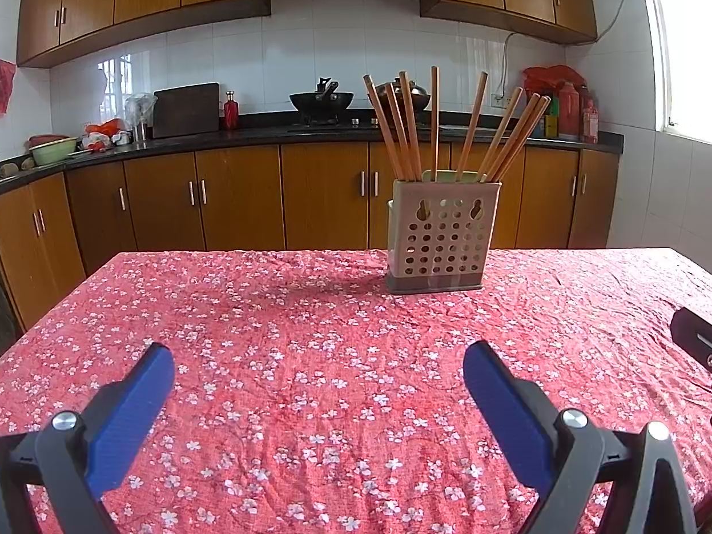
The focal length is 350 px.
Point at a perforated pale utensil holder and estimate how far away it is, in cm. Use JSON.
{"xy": [440, 225], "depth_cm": 39.2}
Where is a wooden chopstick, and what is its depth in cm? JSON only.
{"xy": [399, 171], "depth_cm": 36.0}
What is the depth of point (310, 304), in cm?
40.9
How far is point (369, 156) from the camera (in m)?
1.45
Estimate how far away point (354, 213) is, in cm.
153.8
